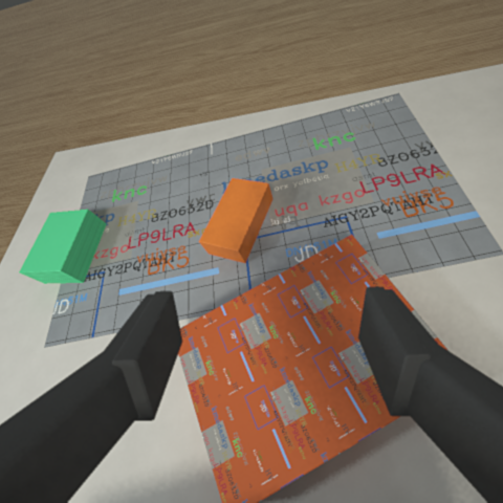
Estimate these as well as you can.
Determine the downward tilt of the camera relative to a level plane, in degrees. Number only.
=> 58
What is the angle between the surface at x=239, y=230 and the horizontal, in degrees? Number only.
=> 1
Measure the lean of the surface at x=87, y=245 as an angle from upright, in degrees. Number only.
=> 0
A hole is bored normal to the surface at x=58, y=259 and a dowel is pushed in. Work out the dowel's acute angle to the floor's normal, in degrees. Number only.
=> 1
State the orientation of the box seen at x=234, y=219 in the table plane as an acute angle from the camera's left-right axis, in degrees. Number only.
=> 68
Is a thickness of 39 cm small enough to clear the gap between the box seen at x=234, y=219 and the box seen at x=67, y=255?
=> no
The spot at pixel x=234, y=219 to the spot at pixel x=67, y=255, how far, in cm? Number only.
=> 24
